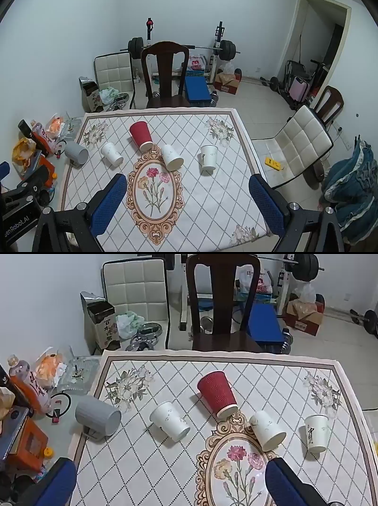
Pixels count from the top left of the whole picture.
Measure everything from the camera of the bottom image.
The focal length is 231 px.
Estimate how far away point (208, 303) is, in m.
2.264
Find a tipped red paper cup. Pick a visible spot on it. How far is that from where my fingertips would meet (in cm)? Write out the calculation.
Where the fingertips would meet: pixel (168, 451), depth ≈ 13.1 cm
Tipped red paper cup: pixel (216, 394), depth ≈ 59.3 cm
Ahead = object depth - fingertip depth = 59.3 - 13.1 = 46.2 cm
Right of the fingertips ≈ 12.4 cm
Down from the fingertips ≈ -2.8 cm
Straight-line distance = sqrt(ahead^2 + right^2 + down^2) = sqrt(46.2^2 + 12.4^2 + (-2.8)^2) = 47.9 cm
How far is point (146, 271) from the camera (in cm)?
126.8
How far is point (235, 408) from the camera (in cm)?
59.5
